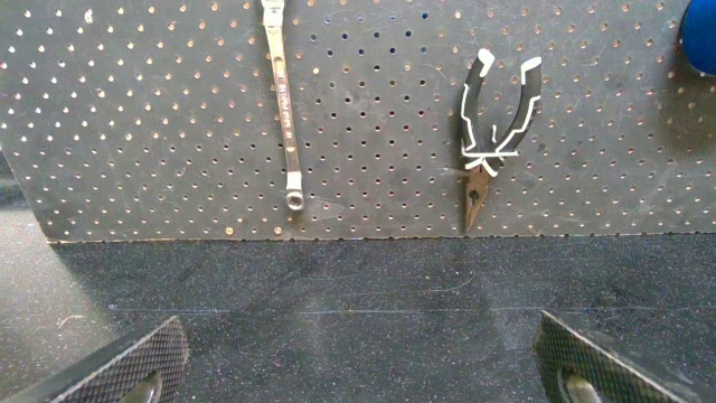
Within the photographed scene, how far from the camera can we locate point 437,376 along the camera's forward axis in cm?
24.4

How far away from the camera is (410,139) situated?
1.083 feet

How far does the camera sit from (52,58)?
30.9 centimetres

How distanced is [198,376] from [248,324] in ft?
0.17

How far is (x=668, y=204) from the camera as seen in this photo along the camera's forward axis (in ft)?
1.15

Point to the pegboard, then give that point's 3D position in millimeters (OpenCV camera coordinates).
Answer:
(147, 134), at (-190, -63, 337)

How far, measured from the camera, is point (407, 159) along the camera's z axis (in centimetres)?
33.9

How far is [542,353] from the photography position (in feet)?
0.30

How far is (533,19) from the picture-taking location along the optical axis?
0.28m

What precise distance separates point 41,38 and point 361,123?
0.28m

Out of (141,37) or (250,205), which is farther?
(250,205)

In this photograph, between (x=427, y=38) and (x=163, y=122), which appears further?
(x=163, y=122)

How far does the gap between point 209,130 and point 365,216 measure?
0.555 feet

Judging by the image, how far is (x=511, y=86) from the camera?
1.009 feet

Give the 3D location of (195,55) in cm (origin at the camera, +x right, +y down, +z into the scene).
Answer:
(-13.1, -12.4, 30.4)

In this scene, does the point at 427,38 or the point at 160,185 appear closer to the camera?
the point at 427,38

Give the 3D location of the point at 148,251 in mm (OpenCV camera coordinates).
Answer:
(-212, 51, 378)

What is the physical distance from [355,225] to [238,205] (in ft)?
0.39

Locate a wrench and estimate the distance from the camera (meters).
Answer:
[285,106], 0.309 meters
